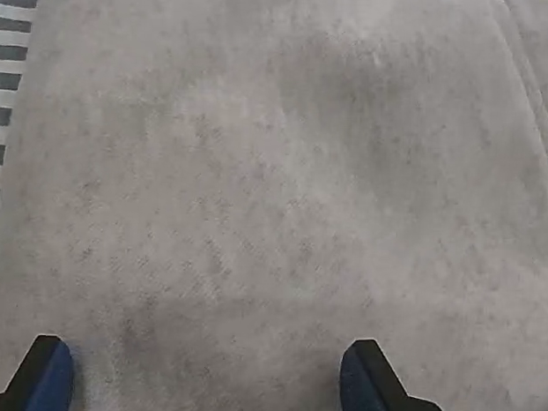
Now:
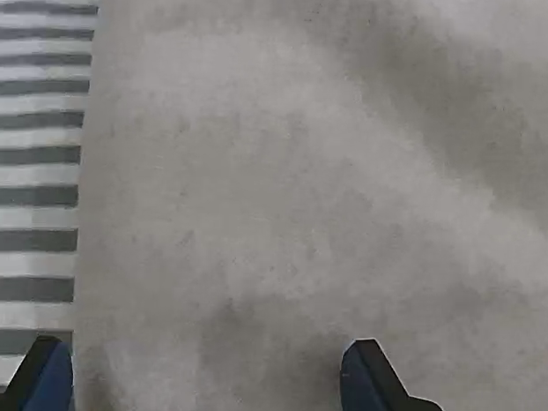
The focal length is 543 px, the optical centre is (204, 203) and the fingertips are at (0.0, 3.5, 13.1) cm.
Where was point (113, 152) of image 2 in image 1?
[36, 154]
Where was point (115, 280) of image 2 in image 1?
[27, 291]
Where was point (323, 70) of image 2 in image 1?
[250, 74]
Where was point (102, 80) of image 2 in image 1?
[32, 78]
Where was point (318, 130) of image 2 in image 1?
[240, 134]
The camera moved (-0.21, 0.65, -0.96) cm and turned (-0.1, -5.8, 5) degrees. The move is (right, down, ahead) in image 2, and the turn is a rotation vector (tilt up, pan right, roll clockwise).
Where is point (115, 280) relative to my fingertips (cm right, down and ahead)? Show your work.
Match in image 1: (27, 291)
Lens distortion: too large to triangulate
Depth by eye ≈ 13.6 cm
Right of the camera = (x - centre x) * depth / focal length = (115 - 204) * 13.6 / 543 = -2.2 cm
Down from the camera = (y - centre y) * depth / focal length = (280 - 203) * 13.6 / 543 = 1.9 cm
From the fingertips = (right, down, depth) - fingertips = (-2.2, 1.9, 13.6) - (0.0, 3.5, 13.1) = (-2.2, -1.6, 0.5) cm
Between the fingers? maybe
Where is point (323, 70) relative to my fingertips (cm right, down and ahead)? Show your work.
Match in image 1: (250, 74)
Lens distortion: too large to triangulate
Depth by eye ≈ 17.1 cm
Right of the camera ≈ 3.9 cm
Down from the camera ≈ -4.3 cm
From the fingertips = (right, down, depth) - fingertips = (3.9, -4.3, 17.1) - (0.0, 3.5, 13.1) = (3.9, -7.8, 4.0) cm
Between the fingers? no
